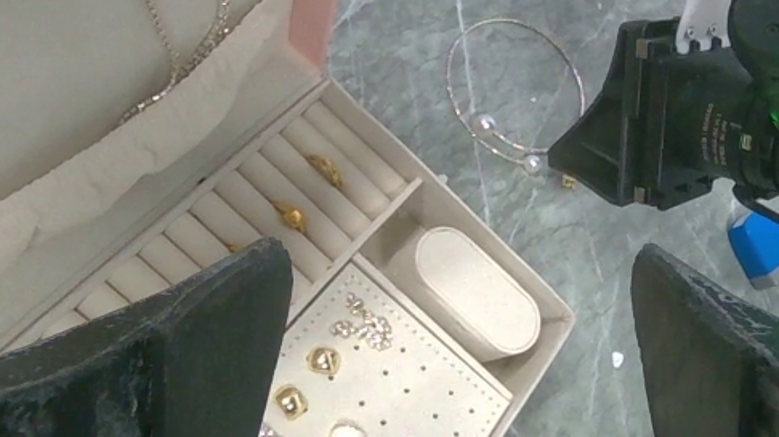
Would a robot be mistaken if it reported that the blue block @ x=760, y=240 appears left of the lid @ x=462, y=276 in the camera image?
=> yes
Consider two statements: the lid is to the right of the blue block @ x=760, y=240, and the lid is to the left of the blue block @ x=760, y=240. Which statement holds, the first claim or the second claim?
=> the second claim
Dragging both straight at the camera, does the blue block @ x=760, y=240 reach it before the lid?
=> no
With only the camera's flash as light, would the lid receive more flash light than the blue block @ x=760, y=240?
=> yes
